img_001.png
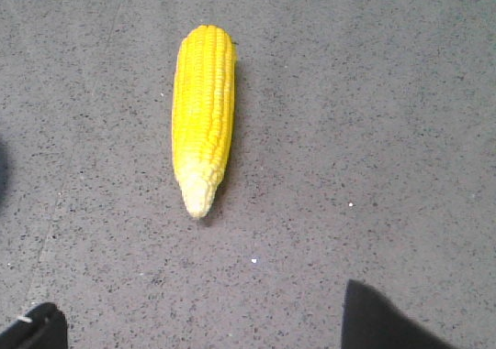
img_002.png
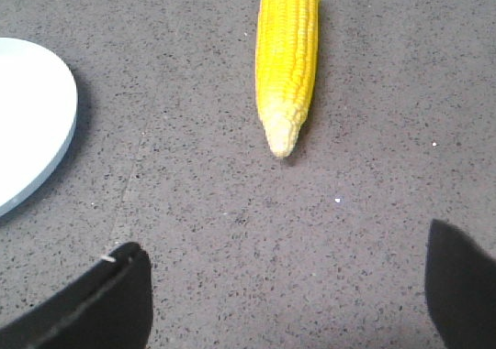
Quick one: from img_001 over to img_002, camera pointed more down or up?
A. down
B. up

A

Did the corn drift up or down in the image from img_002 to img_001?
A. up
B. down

B

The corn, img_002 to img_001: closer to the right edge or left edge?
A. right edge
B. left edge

B

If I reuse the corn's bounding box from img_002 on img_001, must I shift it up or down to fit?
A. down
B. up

A

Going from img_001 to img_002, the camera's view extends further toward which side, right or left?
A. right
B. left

B

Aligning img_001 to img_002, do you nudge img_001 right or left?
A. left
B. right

B

